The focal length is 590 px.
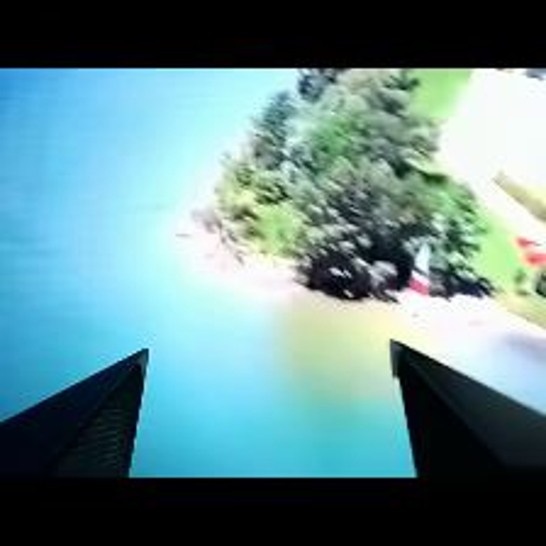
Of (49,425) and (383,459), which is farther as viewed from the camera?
(383,459)

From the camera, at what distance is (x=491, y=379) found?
27.8 cm

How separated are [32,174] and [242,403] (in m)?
0.164

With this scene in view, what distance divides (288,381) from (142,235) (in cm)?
10.6

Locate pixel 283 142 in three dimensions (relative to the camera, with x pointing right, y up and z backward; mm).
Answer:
(14, 69, -288)

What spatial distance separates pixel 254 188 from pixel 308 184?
0.027 metres

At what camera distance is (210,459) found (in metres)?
0.300

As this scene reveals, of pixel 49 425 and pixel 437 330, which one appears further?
pixel 437 330

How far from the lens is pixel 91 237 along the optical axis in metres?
0.307

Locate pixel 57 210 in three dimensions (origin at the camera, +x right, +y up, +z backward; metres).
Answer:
(-0.104, 0.038, -0.309)

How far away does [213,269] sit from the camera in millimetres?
296

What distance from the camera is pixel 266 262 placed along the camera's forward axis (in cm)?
29.2

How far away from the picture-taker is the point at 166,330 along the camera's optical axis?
30.2 centimetres

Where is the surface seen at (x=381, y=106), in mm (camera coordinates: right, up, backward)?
(60, 84, -278)

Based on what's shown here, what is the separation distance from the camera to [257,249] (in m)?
0.291

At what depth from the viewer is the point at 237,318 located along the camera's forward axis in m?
0.296

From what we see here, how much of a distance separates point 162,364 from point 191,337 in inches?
0.84

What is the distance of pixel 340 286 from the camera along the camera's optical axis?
285mm

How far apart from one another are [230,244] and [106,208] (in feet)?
0.227

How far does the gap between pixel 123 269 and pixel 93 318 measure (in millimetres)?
31

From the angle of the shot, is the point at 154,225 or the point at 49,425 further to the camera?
the point at 154,225
